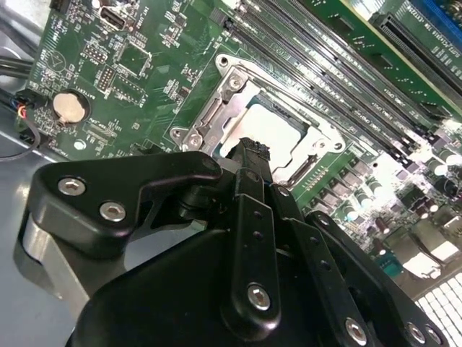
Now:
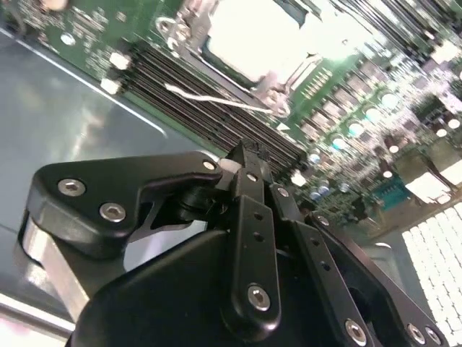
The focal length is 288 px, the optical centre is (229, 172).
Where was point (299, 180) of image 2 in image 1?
hidden
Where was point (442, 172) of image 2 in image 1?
[429, 248]
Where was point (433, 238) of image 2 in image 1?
[434, 313]
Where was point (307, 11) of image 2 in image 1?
[308, 125]
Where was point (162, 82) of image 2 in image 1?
hidden
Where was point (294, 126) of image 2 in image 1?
hidden
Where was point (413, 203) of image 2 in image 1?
[407, 277]
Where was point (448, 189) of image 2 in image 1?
[437, 265]
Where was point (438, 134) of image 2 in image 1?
[422, 216]
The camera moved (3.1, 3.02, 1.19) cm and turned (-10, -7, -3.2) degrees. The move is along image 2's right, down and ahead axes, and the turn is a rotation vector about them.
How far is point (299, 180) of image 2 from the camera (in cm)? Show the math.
In image 1: hidden, so can't triangulate
Depth by eye: about 21.2 cm
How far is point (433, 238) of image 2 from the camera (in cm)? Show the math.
In image 1: (434, 313)
Lens distortion: small
Without the rotation = (434, 313) rotated by (10, 7, 3.2) degrees = (467, 277)
Parallax in y = 277 - 238 = 39 px
Pixels from centre = 277 - 172 = 105 px
Depth = (focal length * move down - pixels from centre * move ahead) / parallax = (288 * 3.02 - 105 * 1.19) / 39 = (869.76 - 124.95) / 39 = 744.81 / 39 = 19.1 cm
